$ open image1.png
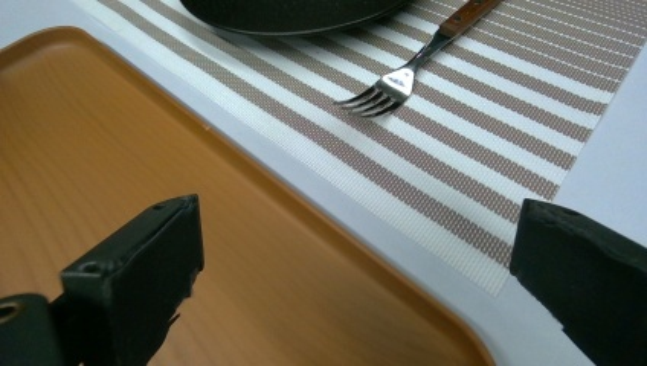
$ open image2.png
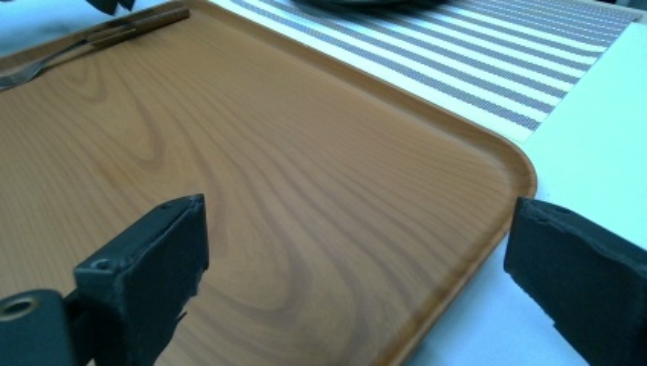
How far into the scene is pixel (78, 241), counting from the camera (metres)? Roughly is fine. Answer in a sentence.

From the look of it, pixel (78, 241) is 0.17 meters from the camera.

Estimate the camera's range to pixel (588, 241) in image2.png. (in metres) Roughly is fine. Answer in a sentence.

Measured from the camera, pixel (588, 241) in image2.png is 0.07 meters away.

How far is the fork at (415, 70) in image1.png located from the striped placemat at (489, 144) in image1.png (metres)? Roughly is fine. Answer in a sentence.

The distance from the fork at (415, 70) in image1.png to the striped placemat at (489, 144) in image1.png is 0.07 meters.

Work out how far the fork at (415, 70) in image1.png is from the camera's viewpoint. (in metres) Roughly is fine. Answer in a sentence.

The depth of the fork at (415, 70) in image1.png is 0.22 meters.

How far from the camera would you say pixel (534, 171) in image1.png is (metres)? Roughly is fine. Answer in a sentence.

Relative to the camera, pixel (534, 171) in image1.png sits at a depth of 0.18 meters.

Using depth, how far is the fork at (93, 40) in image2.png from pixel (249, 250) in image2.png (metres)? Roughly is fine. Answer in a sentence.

A string stretched from the fork at (93, 40) in image2.png to pixel (249, 250) in image2.png would measure 0.28 meters.

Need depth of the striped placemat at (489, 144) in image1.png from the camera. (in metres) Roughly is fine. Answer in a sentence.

The camera sees the striped placemat at (489, 144) in image1.png at a depth of 0.19 meters.

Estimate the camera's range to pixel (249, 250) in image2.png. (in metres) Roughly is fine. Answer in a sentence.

The range from the camera to pixel (249, 250) in image2.png is 0.16 meters.

